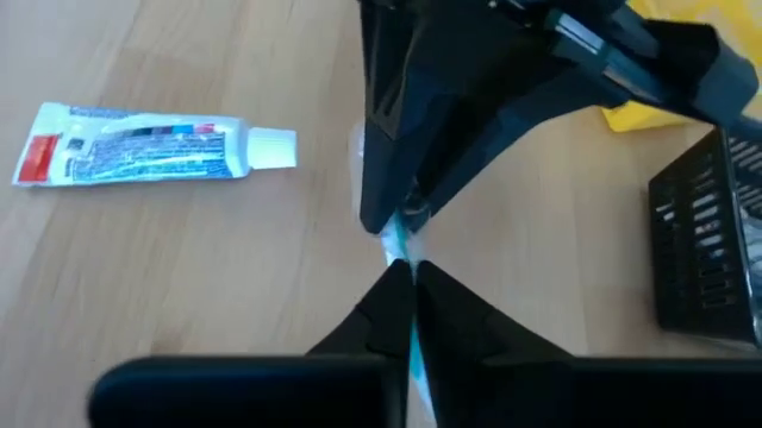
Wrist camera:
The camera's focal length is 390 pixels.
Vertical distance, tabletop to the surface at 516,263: 0.0 cm
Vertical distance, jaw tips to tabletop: 6.0 cm
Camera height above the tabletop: 16.3 cm
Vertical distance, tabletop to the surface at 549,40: 10.2 cm
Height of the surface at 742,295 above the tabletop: 4.2 cm
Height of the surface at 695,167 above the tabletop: 3.5 cm
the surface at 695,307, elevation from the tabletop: 2.0 cm
